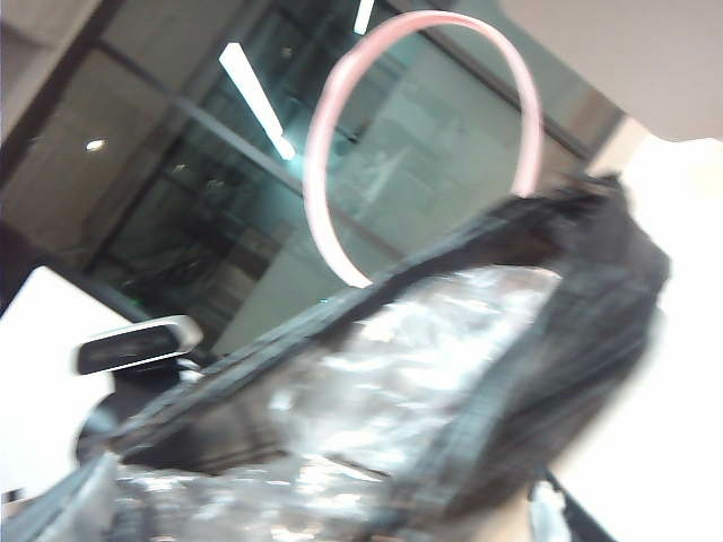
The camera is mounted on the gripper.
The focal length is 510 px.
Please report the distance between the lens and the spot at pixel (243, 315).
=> 3004 mm
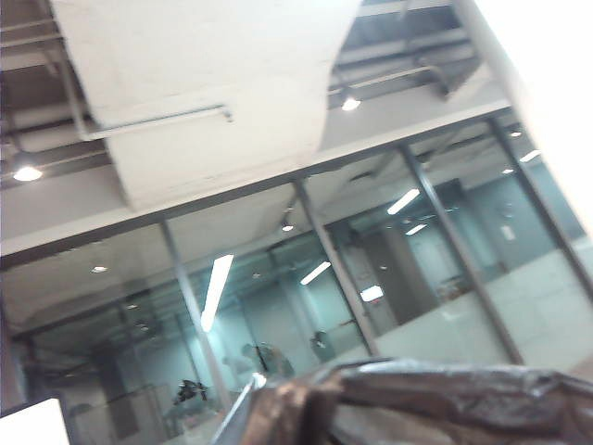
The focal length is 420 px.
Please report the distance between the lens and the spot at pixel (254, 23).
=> 2021 mm
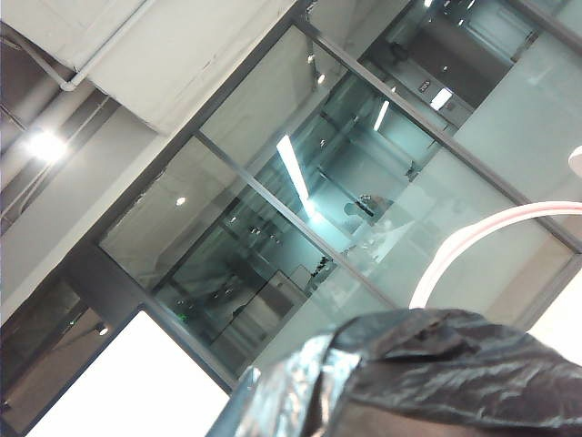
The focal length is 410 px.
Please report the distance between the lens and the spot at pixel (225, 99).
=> 2994 mm
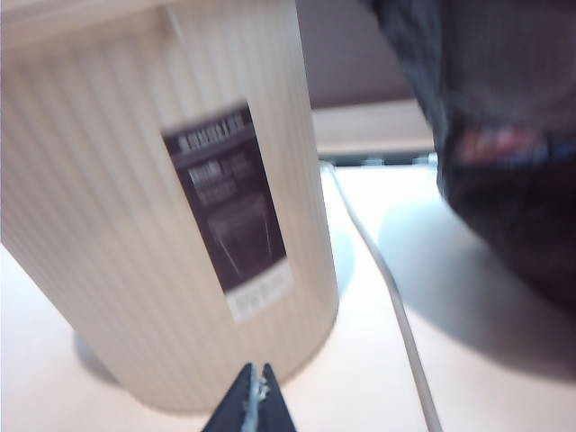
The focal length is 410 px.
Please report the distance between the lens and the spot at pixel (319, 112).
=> 627 mm
